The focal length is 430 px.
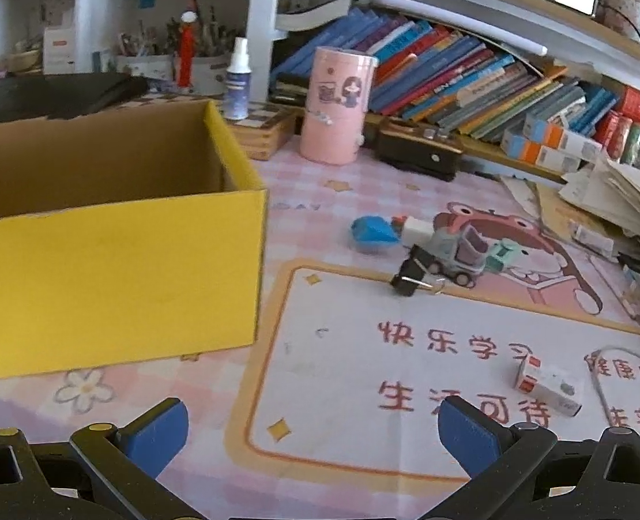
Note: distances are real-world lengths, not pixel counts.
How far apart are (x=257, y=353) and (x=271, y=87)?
55.3 centimetres

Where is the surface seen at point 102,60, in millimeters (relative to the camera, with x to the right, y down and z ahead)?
(-471, -449, 791)

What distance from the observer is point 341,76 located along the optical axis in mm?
531

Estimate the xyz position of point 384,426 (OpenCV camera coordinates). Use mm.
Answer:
(40, 102, 251)

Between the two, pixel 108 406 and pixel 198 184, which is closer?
pixel 108 406

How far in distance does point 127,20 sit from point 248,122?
1.951ft

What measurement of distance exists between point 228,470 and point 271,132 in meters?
0.45

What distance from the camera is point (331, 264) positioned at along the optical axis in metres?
0.39

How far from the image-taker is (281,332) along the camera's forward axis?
30.8 cm

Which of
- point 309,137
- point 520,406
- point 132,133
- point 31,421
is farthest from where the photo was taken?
point 309,137

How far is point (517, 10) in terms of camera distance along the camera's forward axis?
2.050 ft

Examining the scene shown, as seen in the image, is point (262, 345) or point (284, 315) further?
point (284, 315)

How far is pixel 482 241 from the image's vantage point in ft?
1.31

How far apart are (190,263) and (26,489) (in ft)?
0.60

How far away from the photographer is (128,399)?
23.7 centimetres

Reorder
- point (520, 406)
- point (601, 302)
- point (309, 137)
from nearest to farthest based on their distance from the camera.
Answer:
point (520, 406) → point (601, 302) → point (309, 137)

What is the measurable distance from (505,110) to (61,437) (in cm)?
78.7

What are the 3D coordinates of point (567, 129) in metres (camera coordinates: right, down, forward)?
(0.460, -0.253, 0.685)

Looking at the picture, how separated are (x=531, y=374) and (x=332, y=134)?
410 millimetres

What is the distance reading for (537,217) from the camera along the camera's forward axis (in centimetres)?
57.0

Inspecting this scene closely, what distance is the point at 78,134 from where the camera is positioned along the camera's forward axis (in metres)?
0.35

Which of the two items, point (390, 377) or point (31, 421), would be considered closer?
point (31, 421)

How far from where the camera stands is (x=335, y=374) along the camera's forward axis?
0.926ft
